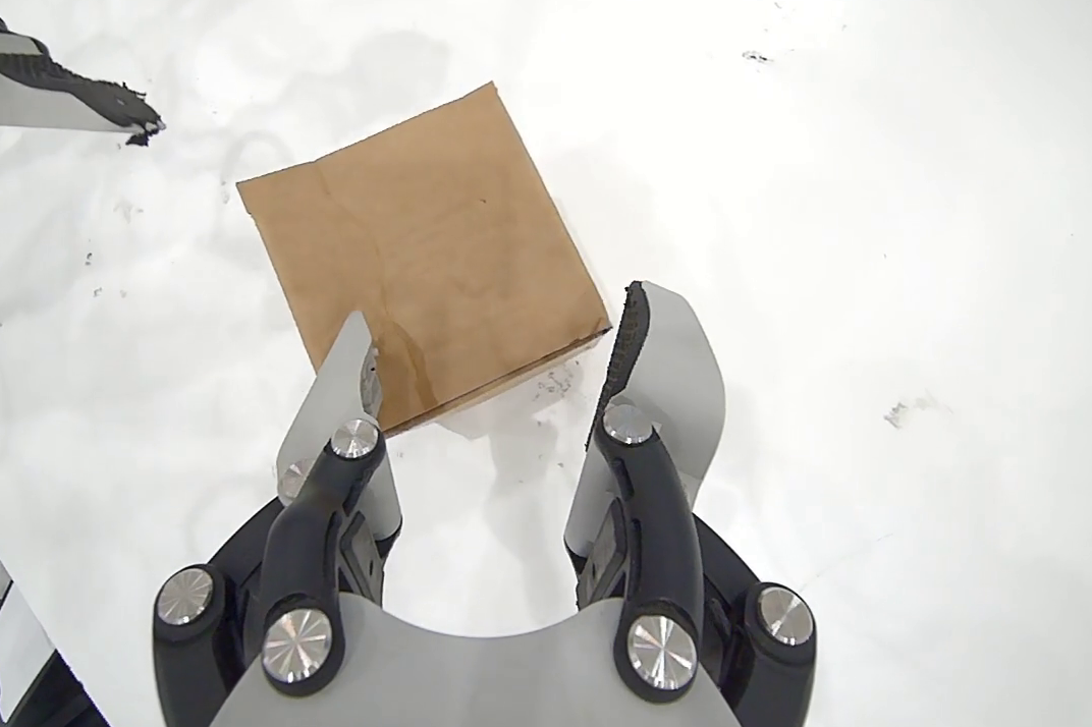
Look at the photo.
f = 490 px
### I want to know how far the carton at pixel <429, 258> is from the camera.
About 5.1in from the camera.

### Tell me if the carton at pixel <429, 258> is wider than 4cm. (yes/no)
yes

